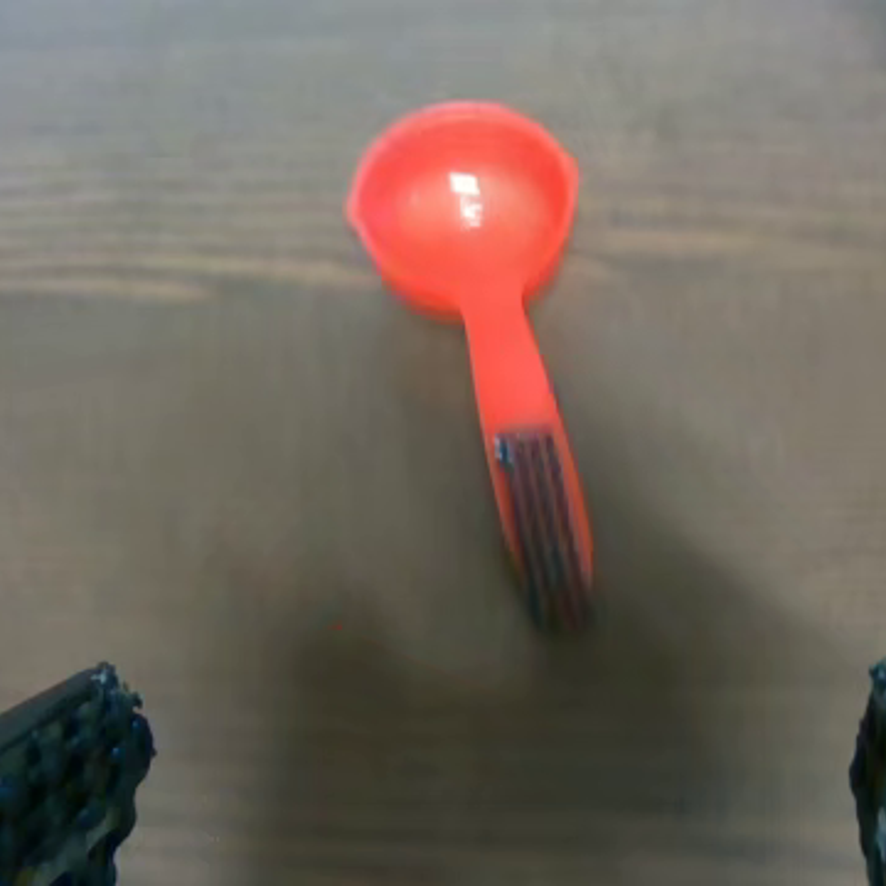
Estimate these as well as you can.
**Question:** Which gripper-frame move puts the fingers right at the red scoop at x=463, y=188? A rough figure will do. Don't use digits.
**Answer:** Left one centimetre, up three centimetres, forward nineteen centimetres.

